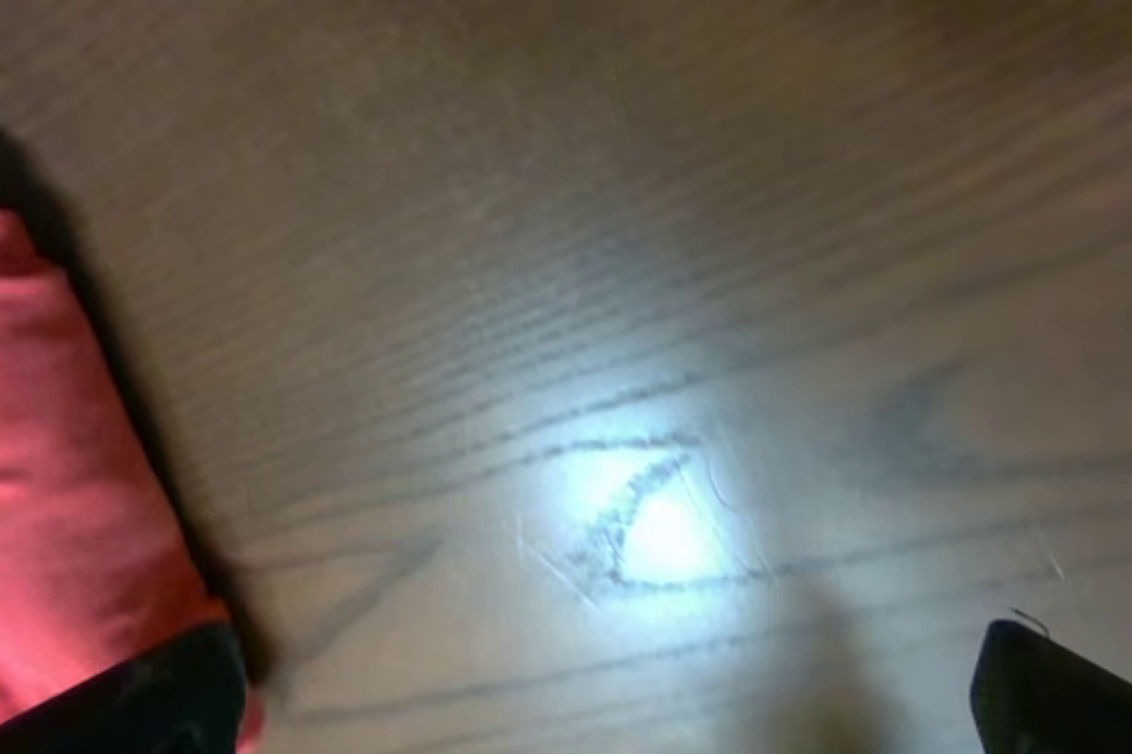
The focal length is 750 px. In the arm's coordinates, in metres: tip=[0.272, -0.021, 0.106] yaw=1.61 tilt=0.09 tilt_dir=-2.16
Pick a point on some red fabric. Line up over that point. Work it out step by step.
Red fabric: at (40, 580)
Going straight down, the gripper lands at: (640, 377)
Gap right in the picture ≈ -0.171 m
Gap up in the picture ≈ -0.058 m
Picture right, in the arm's axes = (cos(yaw), sin(yaw)) = (cos(1.61), sin(1.61)) = (-0.039, 0.999)
Picture up, in the arm's axes = (-sin(yaw), cos(yaw)) = (-0.999, -0.039)
Move = gap right · picture right + gap up · picture up = -0.171 · (-0.039, 0.999) + (-0.058) · (-0.999, -0.039) = (0.065, -0.169) m
Target = tip + move = (0.272, -0.021) + (0.065, -0.169) = (0.337, -0.190) m
Length of the move = √(0.065² + (-0.169)²) = 0.181 m
Lined up before moving (within 0.02 m)? 0.181 ≥ 0.02, so no
